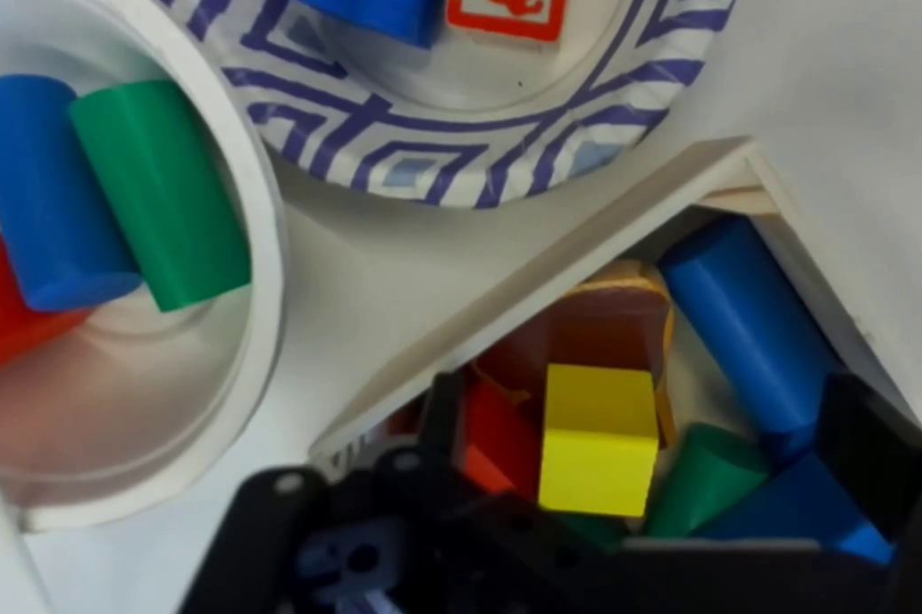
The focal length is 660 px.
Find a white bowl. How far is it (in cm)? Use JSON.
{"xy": [108, 416], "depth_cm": 20.6}
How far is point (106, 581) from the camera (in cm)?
26.0
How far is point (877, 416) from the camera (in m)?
0.135
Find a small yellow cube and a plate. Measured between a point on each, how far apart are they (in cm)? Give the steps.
Small yellow cube: pixel (601, 420), depth ≈ 17.3 cm
Plate: pixel (458, 126), depth ≈ 19.5 cm
Gap in the image plane ≈ 9.3 cm
Depth gap = 19.5 − 17.3 = 2.2 cm
Total distance = √(gap in the image plane² + depth gap²) = √(9.3² + 2.2²) = 9.6 cm
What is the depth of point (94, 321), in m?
0.221
